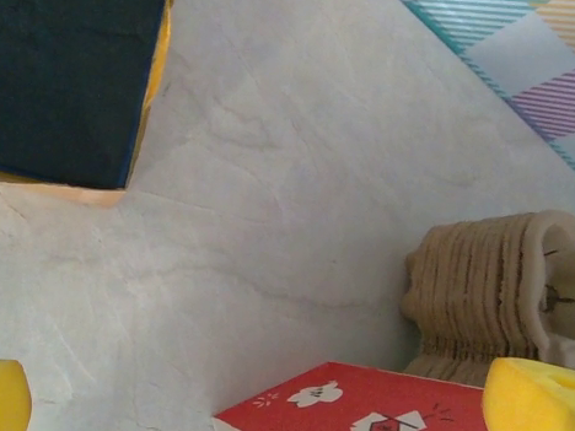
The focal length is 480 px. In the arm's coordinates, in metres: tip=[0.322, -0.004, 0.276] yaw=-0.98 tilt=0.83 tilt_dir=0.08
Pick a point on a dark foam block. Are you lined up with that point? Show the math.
Dark foam block: at (15, 17)
Spot straight below the gripper: (67, 345)
Gap right in the picture ≈ -0.054 m
Gap up in the picture ≈ 0.196 m
Picture right, in the arm's axes = (cos(yaw), sin(yaw)) = (cos(-0.98), sin(-0.98)) = (0.557, -0.830)
Picture up, in the arm's axes = (-sin(yaw), cos(yaw)) = (0.830, 0.557)
Move = gap right × picture right + gap up × picture up = -0.054 × (0.557, -0.830) + 0.196 × (0.830, 0.557) = (0.133, 0.154) m
Goal = tip + move = (0.322, -0.004) + (0.133, 0.154) = (0.455, 0.150) m
Length of the move = √(0.133² + 0.154²) = 0.203 m
Lined up (within 0.02 m)? 0.203 ≥ 0.02, so no
